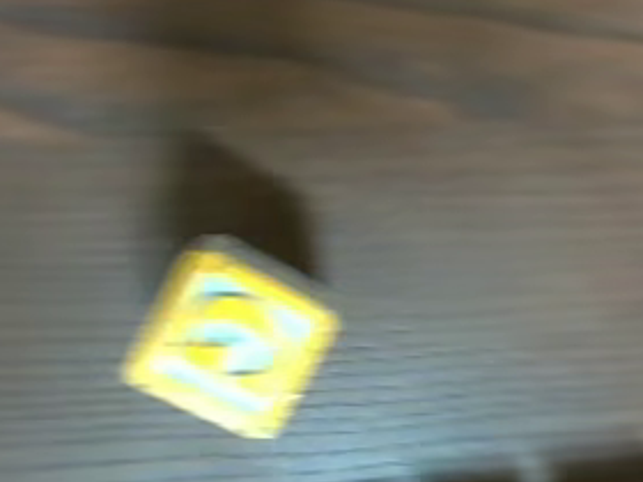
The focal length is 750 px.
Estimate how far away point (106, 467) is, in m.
0.178
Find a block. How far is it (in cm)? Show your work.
Pixel: (239, 331)
Edge pixels: (156, 299), (308, 380)
Size in the image = √((308 - 156)² + (380 - 299)²) = 172 px
Actual size ≈ 3.3 cm
Distance from the camera = focal length · actual size / size in the image = 750 · 3.3 / 172 = 14.4 cm
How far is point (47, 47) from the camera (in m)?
0.158
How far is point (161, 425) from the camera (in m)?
0.179
